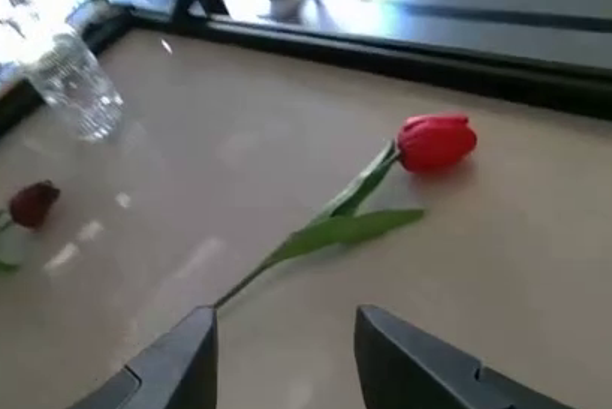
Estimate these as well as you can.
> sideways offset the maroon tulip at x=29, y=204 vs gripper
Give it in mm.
205 mm left
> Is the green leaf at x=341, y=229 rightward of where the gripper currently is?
yes
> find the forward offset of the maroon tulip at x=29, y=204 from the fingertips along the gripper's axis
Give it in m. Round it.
about 0.31 m
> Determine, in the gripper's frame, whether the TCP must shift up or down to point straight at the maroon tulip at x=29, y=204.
down
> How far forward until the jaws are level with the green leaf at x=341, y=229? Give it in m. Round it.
about 0.18 m
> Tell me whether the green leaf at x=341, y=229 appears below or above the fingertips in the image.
above
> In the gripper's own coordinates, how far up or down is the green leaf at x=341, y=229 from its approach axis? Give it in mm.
39 mm down
